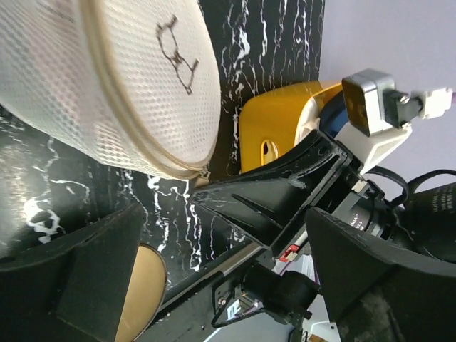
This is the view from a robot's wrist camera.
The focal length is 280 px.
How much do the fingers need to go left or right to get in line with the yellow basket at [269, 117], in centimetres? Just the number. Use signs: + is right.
5.8
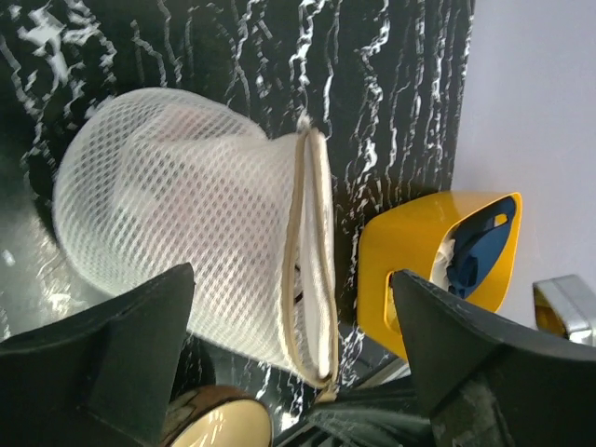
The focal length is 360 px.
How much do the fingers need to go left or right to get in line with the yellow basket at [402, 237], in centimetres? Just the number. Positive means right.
12.4
